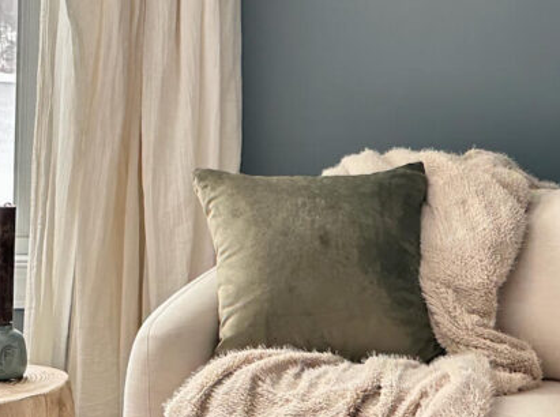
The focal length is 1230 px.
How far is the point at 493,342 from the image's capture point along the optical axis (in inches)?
85.3

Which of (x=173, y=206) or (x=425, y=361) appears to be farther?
(x=173, y=206)

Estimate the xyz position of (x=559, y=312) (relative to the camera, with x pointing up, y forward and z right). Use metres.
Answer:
(-0.19, 2.21, 0.51)

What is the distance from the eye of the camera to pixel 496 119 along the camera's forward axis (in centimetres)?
292

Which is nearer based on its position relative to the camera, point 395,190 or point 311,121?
point 395,190

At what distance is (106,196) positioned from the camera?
2.58m

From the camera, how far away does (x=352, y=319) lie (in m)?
2.12

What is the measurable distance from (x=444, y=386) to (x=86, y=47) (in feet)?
3.64

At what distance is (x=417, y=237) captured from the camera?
224cm

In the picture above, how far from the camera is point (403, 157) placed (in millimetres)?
2408

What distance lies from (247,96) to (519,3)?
698mm

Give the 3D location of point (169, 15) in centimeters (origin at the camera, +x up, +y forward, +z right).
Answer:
(40, 260, -23)

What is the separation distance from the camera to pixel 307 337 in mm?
2117

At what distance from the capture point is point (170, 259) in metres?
2.60

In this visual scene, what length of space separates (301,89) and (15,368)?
0.94 m

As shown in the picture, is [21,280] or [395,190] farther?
[21,280]

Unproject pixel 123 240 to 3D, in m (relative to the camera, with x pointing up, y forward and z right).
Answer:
(-0.07, 2.64, -0.33)

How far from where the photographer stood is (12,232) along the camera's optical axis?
232 cm

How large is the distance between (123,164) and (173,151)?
112mm

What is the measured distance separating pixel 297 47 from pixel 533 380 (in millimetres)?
1027

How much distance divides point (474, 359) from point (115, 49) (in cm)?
102
